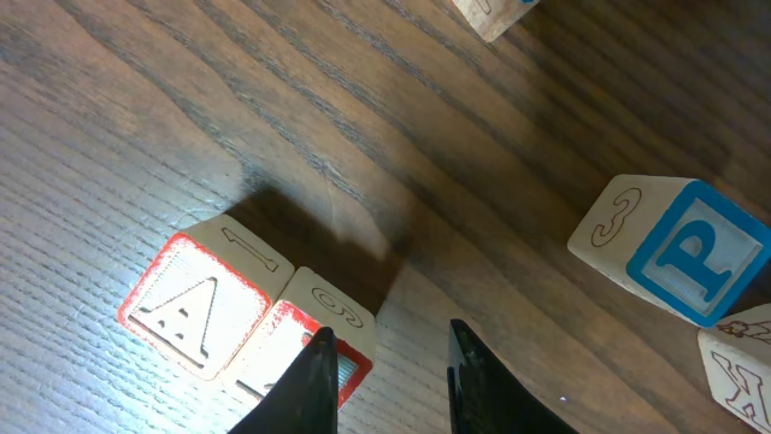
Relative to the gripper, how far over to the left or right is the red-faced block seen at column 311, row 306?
Best guess: 1.9 cm left.

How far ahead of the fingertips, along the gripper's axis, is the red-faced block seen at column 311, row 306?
1.4 cm more.

